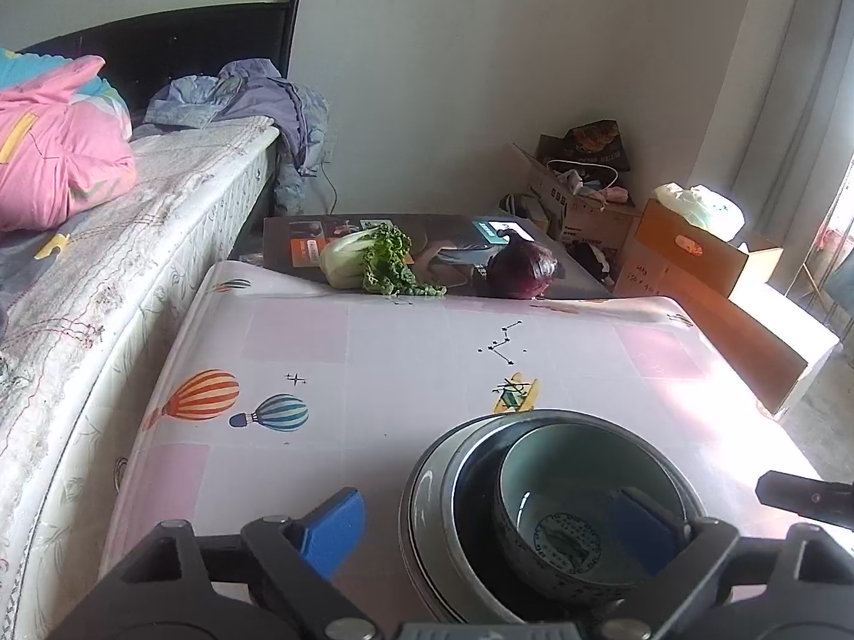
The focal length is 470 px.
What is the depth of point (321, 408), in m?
0.35
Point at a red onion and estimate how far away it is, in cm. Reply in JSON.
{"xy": [521, 270], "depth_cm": 61.8}
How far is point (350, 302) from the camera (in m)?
0.48
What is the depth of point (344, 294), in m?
0.52
